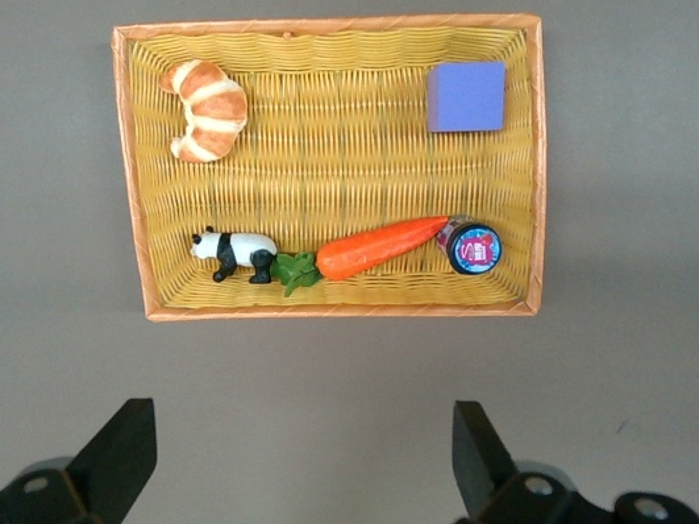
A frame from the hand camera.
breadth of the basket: 27.7 cm
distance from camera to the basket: 53.8 cm
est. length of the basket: 39.4 cm
